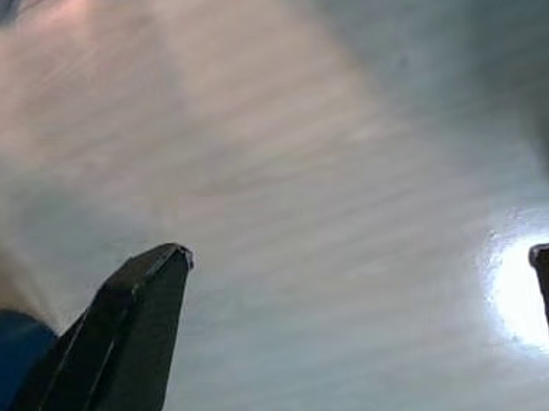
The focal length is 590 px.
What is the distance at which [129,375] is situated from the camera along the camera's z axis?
0.082m

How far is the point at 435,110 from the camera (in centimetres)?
54.6

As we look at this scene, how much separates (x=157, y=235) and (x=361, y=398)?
0.888 feet

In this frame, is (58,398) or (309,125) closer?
(58,398)

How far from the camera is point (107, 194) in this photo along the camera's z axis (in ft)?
2.161

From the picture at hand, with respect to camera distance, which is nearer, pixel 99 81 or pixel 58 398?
pixel 58 398

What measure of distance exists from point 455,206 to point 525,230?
0.068m

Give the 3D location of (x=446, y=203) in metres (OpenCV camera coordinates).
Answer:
(0.165, -0.002, 0.554)

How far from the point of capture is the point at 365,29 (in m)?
0.556

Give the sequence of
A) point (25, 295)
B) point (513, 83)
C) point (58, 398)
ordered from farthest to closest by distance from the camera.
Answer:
point (25, 295) > point (513, 83) > point (58, 398)

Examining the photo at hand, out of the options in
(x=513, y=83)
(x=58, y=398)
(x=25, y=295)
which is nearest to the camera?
(x=58, y=398)

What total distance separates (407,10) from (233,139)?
0.214 meters

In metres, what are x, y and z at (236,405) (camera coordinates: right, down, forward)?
(-0.039, 0.212, 0.642)

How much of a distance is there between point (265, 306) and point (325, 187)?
13.9 cm

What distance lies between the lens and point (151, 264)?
0.099 metres

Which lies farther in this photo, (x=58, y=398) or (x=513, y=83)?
(x=513, y=83)

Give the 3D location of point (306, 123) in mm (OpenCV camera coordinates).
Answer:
(32, -82, 582)

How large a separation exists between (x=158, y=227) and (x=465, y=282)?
321mm

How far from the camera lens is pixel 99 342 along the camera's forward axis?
80mm

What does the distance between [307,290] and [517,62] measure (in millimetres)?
299

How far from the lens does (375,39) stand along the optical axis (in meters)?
0.554

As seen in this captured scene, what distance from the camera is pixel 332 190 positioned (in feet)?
1.913

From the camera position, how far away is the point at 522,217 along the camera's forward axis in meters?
0.537
